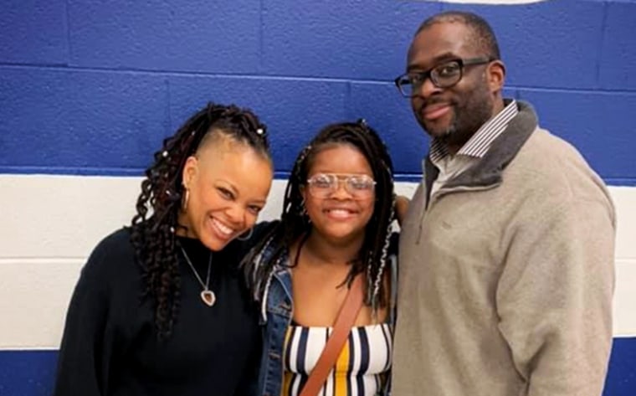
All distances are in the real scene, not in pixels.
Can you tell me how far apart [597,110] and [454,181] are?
2.84 feet

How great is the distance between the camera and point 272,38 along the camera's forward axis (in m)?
1.67

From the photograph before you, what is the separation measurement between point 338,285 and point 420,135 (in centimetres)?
57

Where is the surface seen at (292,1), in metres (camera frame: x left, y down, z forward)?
(0.07, -0.56, 1.66)

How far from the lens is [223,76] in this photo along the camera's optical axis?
65.6 inches

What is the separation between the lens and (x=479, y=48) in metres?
1.29

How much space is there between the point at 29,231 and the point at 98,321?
56 cm

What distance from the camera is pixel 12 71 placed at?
1567 mm

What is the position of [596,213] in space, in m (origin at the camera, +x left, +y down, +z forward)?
(-0.55, 0.03, 1.15)

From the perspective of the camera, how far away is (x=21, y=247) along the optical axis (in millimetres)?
1635

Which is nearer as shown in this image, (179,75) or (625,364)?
(179,75)

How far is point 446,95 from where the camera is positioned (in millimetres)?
1301

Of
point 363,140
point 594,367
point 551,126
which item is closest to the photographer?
point 594,367

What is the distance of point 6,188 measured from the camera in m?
1.60

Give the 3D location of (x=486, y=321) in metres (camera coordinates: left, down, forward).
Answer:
(-0.36, 0.26, 1.25)

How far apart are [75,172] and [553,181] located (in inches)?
48.9

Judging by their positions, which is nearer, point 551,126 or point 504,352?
point 504,352

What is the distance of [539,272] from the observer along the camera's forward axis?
114 cm

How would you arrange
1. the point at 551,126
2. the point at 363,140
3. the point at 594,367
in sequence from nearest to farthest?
the point at 594,367 < the point at 363,140 < the point at 551,126

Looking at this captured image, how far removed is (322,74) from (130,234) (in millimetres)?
752

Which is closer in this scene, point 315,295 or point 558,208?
point 558,208

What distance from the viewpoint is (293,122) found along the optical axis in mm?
1724

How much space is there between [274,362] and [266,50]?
870 mm
